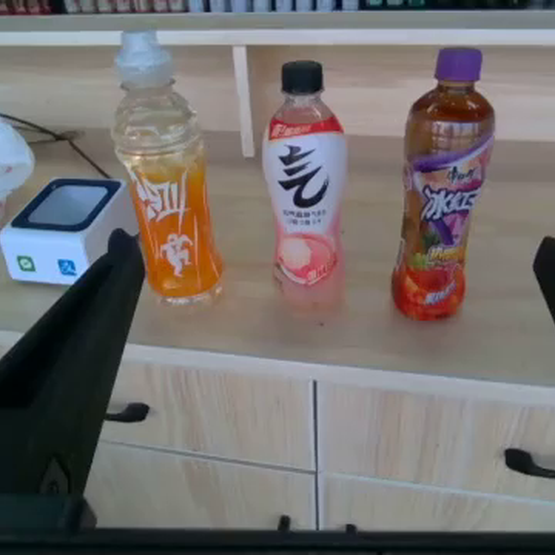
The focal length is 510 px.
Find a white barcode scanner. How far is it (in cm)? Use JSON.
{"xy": [62, 232], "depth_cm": 46.4}
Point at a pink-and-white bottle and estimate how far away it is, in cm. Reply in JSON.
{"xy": [304, 188], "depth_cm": 35.0}
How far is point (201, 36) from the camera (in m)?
0.659
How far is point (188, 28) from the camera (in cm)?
66.7
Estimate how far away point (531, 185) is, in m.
0.624
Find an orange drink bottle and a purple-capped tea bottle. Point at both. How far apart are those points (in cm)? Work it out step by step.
Orange drink bottle: at (168, 176), depth ≈ 37.2 cm
Purple-capped tea bottle: at (446, 188), depth ≈ 33.1 cm
Gap in the image plane ≈ 19.5 cm
Depth gap = 37.2 − 33.1 = 4.1 cm
Total distance = √(gap in the image plane² + depth gap²) = √(19.5² + 4.1²) = 19.9 cm
